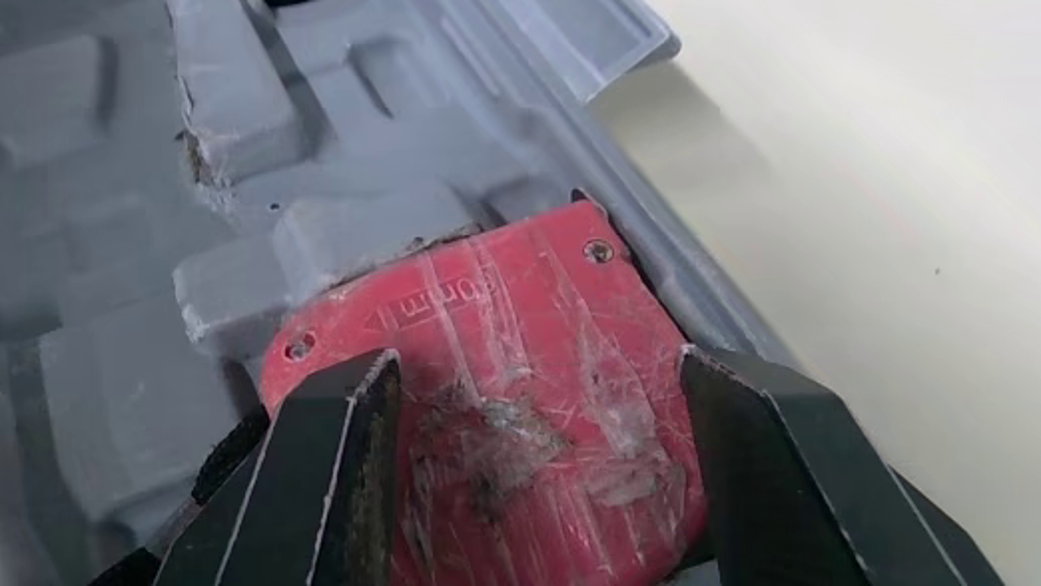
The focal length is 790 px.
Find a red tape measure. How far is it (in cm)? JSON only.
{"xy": [493, 361], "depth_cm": 10.3}
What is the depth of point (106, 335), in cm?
11.8
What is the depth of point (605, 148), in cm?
12.7
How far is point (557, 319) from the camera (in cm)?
10.7
